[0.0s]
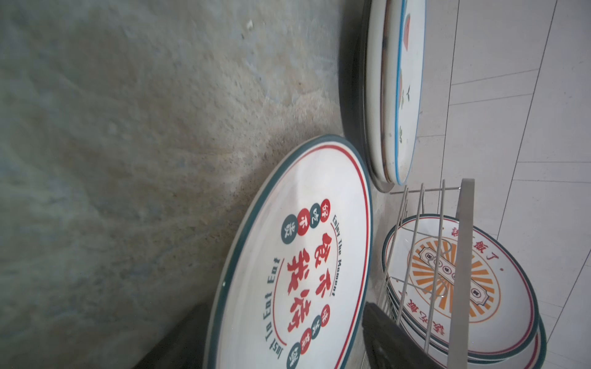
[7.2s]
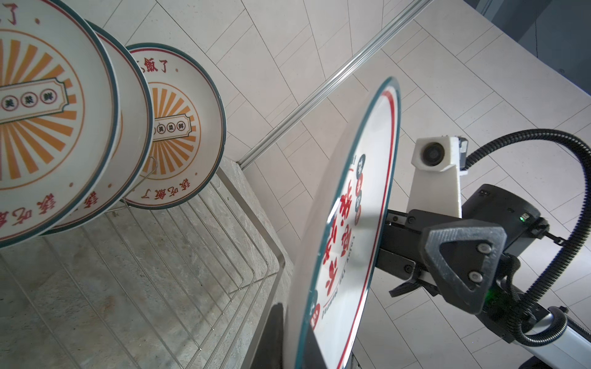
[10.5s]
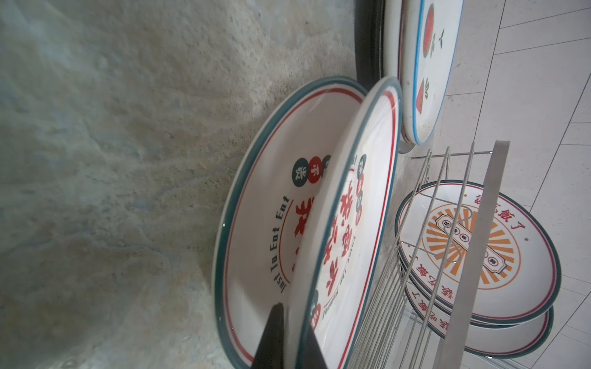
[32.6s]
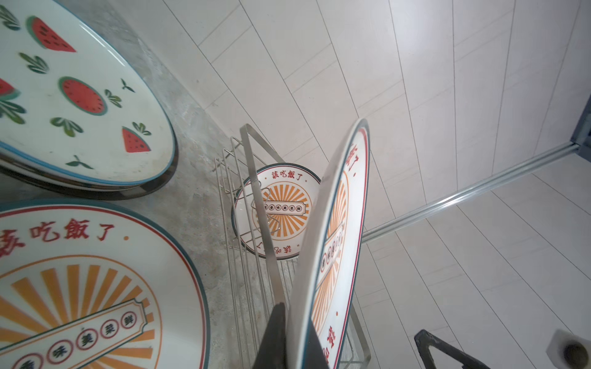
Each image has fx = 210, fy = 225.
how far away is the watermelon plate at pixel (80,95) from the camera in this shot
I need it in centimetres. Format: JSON {"estimate_cm": 21.2}
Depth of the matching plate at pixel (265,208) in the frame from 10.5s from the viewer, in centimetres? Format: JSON {"estimate_cm": 11.8}
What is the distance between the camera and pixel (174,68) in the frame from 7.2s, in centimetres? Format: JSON {"estimate_cm": 27.5}
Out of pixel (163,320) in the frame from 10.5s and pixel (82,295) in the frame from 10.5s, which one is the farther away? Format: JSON {"estimate": "pixel (163,320) in the frame from 10.5s"}
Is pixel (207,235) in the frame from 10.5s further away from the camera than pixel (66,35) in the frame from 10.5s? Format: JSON {"estimate": true}
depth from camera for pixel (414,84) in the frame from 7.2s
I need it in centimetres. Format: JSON {"estimate_cm": 71.6}
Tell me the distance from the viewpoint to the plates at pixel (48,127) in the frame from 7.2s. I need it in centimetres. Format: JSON {"estimate_cm": 15.4}
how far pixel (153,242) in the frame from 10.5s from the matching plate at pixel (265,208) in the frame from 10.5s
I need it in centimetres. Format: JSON {"estimate_cm": 5.5}
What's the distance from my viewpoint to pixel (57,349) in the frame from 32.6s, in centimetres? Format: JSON {"estimate_cm": 13.5}
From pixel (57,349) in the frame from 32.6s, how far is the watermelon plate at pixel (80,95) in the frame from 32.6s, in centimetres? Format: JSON {"estimate_cm": 21.5}
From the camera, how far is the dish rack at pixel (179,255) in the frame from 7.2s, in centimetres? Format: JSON {"estimate_cm": 33.5}
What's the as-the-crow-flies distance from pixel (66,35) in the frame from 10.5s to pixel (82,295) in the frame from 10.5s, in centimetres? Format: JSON {"estimate_cm": 7.9}
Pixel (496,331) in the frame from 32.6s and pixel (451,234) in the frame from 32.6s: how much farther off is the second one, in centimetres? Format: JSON {"estimate_cm": 19.2}
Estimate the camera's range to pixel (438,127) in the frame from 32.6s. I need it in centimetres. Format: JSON {"estimate_cm": 64.9}
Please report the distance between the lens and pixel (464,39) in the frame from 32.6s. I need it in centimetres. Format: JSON {"estimate_cm": 49.6}
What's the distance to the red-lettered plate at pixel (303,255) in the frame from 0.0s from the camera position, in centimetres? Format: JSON {"estimate_cm": 15.3}
